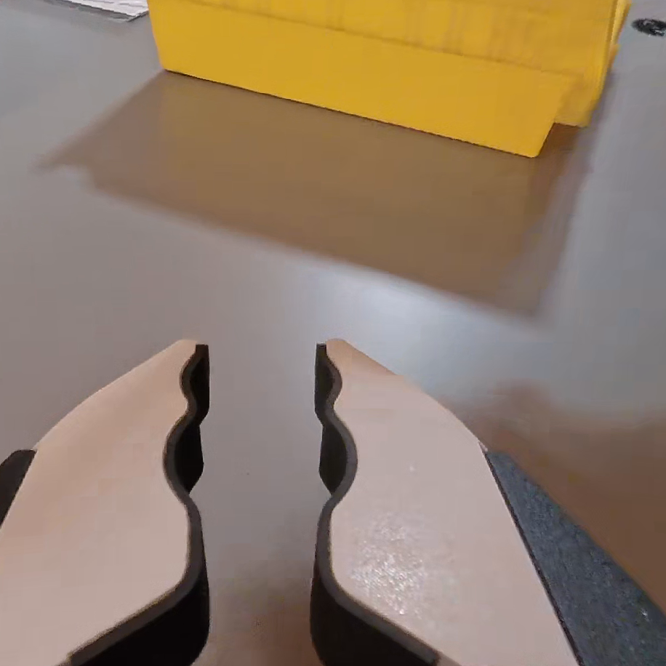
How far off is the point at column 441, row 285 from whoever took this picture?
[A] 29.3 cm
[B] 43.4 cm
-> A
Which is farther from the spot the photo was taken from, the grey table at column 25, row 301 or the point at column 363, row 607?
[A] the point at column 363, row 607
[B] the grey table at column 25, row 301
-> B
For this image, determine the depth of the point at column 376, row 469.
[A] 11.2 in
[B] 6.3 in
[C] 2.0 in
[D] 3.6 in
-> D
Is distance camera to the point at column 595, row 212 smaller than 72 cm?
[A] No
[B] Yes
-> B
